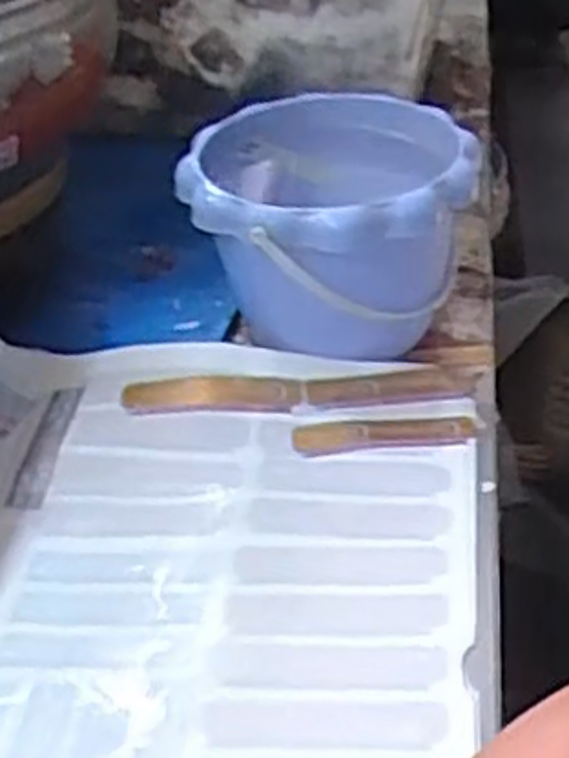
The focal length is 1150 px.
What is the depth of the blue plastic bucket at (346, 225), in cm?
63.8
